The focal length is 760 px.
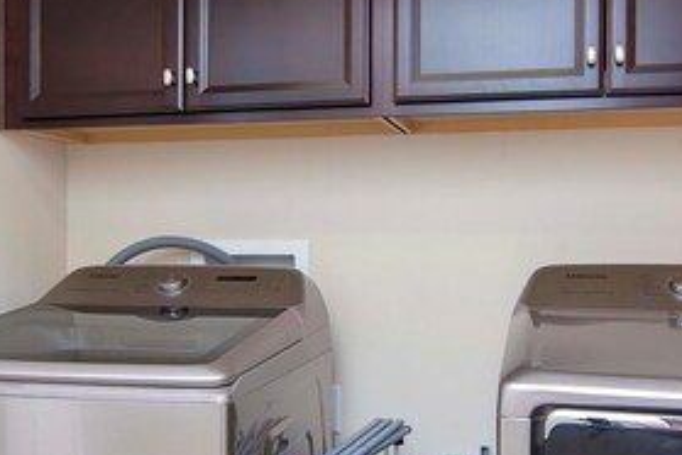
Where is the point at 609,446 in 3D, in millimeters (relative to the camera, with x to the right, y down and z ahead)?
(346, 282, 979)

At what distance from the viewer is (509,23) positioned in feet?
4.81

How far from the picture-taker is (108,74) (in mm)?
1681

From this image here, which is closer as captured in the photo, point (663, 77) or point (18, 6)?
point (663, 77)

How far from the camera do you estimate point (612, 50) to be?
142cm

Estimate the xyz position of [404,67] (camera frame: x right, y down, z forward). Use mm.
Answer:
(127, -318, 1516)

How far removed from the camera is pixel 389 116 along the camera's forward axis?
5.07 feet

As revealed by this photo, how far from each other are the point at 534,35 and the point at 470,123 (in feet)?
1.00

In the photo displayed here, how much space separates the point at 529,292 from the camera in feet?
4.95

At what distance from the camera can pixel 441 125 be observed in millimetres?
1739

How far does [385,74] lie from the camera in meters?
1.53

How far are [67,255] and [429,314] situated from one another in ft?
3.25

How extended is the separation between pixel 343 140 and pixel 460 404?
2.29 feet

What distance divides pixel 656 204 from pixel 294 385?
909mm

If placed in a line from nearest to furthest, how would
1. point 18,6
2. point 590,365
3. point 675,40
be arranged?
point 590,365 → point 675,40 → point 18,6

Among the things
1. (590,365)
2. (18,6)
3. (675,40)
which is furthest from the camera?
(18,6)

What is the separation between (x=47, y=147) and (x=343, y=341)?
0.91 metres

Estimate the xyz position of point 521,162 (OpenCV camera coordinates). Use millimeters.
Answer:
(423, -151, 1781)

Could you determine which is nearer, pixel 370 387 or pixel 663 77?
pixel 663 77

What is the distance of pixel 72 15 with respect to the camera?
171cm

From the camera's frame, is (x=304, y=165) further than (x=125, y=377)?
Yes

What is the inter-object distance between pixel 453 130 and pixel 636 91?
47cm

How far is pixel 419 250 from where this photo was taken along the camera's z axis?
72.3 inches
